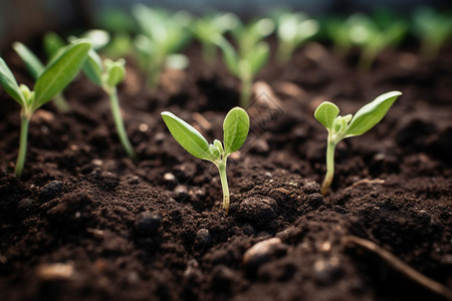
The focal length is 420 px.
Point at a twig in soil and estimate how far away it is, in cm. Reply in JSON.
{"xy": [365, 182], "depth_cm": 18.1}
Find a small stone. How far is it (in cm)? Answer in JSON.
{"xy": [263, 252], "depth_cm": 14.2}
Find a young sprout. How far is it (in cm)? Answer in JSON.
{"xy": [108, 85], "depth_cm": 18.6}
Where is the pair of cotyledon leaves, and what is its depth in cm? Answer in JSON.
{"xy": [359, 116], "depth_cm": 15.6}
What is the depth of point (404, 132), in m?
0.215
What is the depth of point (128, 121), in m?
0.217
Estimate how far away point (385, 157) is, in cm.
19.7
